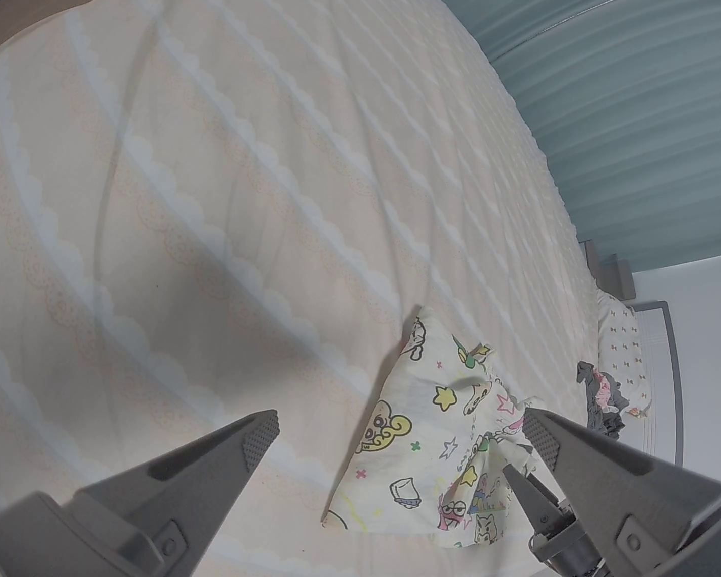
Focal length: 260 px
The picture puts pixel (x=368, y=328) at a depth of 22.0 centimeters.
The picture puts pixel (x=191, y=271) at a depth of 15.0 centimeters.
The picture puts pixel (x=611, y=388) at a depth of 75.2 centimeters.
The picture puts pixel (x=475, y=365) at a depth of 24.9 centimeters.
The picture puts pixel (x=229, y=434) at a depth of 7.2 centimeters.
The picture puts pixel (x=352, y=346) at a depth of 20.8 centimeters.
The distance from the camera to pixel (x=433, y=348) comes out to 21.6 centimeters.
